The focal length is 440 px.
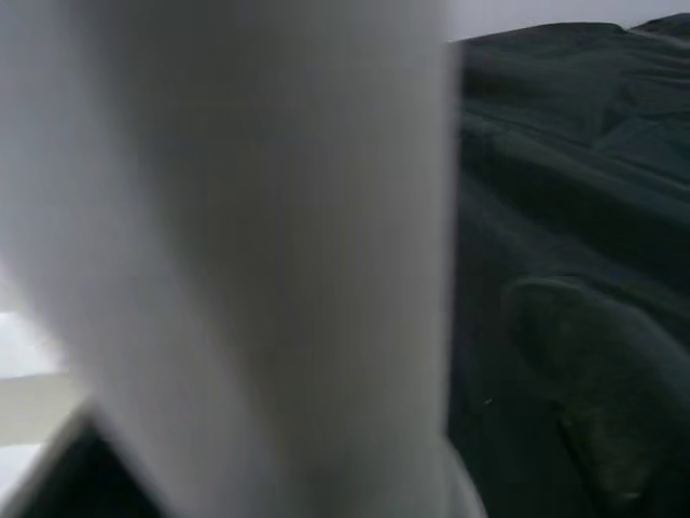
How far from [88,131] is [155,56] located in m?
0.04

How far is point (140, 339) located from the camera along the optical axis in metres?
0.12

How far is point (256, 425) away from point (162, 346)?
3.4cm

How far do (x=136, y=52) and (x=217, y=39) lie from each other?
20 millimetres

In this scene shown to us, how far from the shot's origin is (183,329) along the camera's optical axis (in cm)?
11.5

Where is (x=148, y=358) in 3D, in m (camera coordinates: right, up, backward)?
(-0.054, -0.029, -0.119)

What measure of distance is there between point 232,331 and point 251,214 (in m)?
0.03

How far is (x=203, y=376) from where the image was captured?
0.11m

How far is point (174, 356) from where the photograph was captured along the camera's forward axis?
0.12 metres

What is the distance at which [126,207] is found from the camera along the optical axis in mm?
129

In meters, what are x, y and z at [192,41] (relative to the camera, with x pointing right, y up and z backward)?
(-0.036, 0.050, -0.102)

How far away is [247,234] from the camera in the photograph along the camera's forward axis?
0.11 metres

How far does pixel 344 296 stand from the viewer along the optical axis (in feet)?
0.39

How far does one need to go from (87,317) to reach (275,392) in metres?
0.07

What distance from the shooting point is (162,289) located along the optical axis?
12.1 cm

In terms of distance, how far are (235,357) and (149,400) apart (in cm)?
2.8

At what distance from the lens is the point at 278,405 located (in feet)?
0.35

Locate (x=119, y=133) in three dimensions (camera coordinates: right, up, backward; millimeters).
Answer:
(-61, 32, -117)
